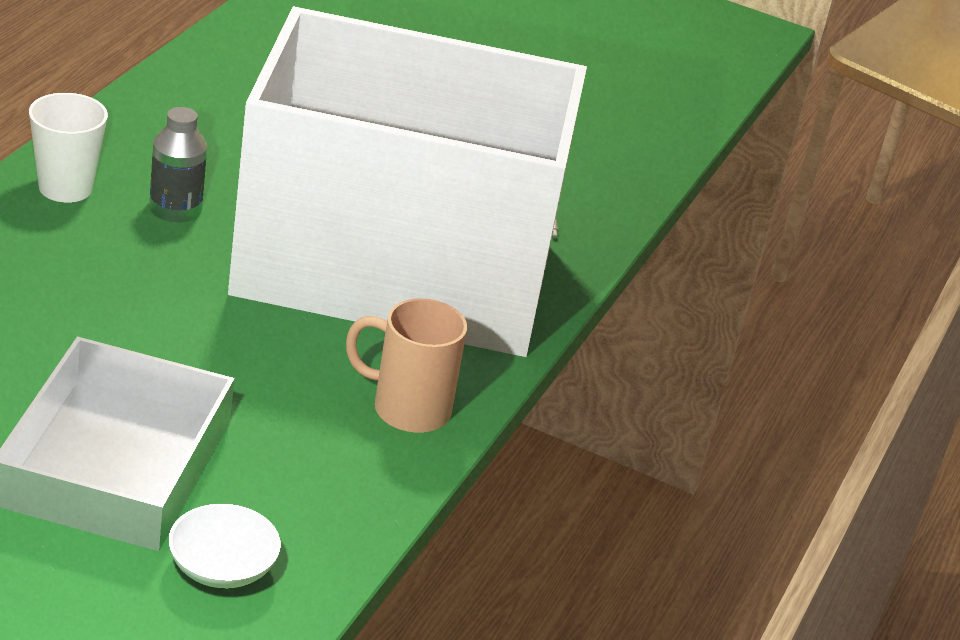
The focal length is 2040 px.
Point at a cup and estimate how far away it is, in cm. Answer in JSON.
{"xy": [67, 144], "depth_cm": 203.9}
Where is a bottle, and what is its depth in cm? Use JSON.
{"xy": [178, 168], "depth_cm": 205.4}
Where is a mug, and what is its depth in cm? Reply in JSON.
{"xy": [414, 363], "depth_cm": 183.3}
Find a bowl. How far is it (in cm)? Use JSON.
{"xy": [224, 545], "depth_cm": 171.6}
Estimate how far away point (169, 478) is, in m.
1.774
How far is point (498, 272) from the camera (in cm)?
194.5
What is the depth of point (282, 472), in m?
1.807
